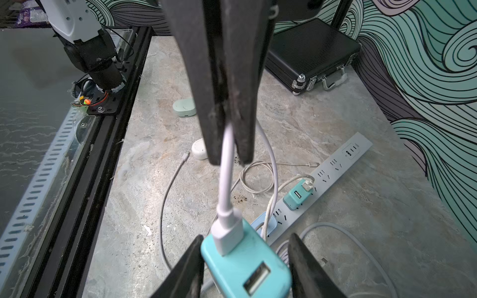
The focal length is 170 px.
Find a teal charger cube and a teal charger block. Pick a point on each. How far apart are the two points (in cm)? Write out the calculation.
Teal charger cube: pixel (302, 190), depth ≈ 28.3 cm
Teal charger block: pixel (250, 272), depth ≈ 6.6 cm
Difference across the image ≈ 10.0 cm
Depth difference = 28.3 − 6.6 = 21.7 cm
Distance = √(difference across the image² + depth difference²) = √(10.0² + 21.7²) = 23.9 cm
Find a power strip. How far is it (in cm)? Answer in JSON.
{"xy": [345, 156], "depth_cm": 37.5}
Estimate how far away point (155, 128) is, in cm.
41.6
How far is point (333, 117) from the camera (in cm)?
47.3
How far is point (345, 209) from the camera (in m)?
0.349
